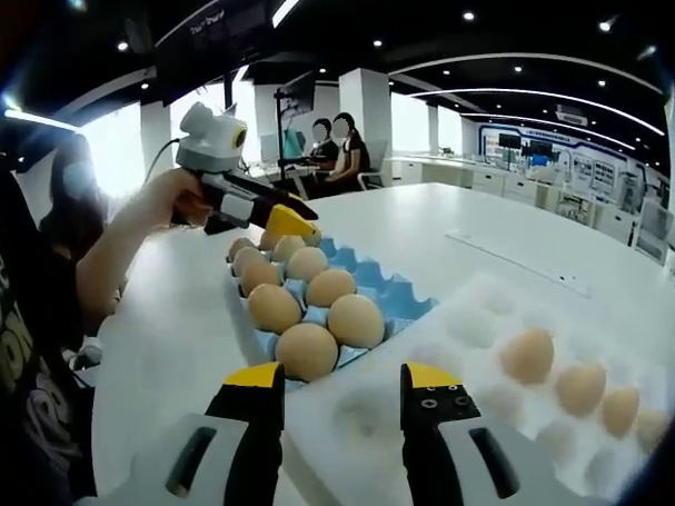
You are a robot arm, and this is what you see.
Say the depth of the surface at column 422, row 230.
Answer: Approximately 43.4 cm.
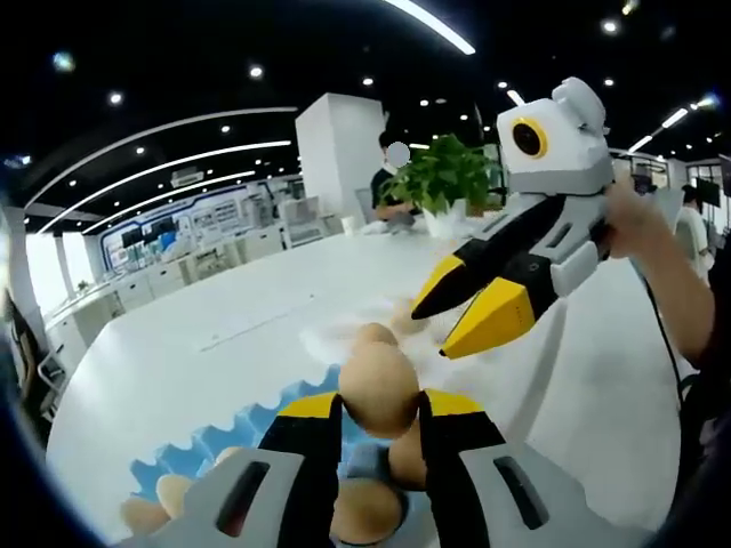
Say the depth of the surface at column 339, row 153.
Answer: Approximately 294.6 cm.
